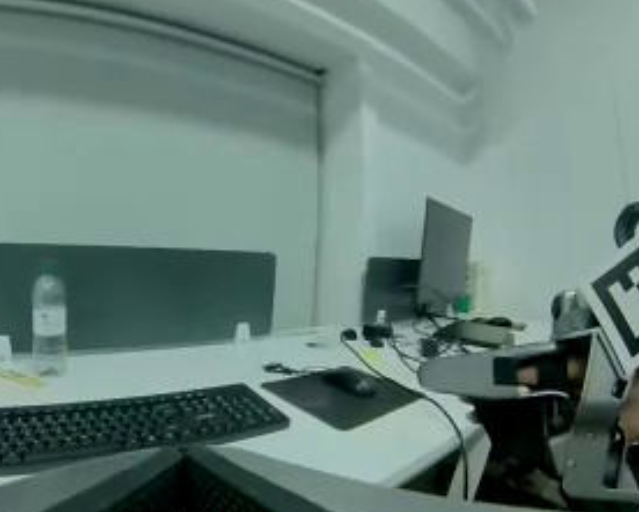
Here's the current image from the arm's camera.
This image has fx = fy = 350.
1. From this vantage point, how far off is pixel <142, 163>? No need to be exact.
Somewhere near 970 mm.
2. Pixel <427, 70> farther than pixel <346, 54> by? No need to be exact.
About 458 mm.
3. the depth at pixel <302, 281>? No need to be exact.
About 1448 mm from the camera.
4. What is the Euclidean distance between pixel <193, 72> and pixel <427, 70>? No need to be exact.
The distance is about 1298 mm.
5. I need to know: is pixel <200, 425> over 600 mm from the camera?
no
6. Which one is more in the foreground, pixel <193, 72> or pixel <397, 418>?
Looks like pixel <397, 418>.
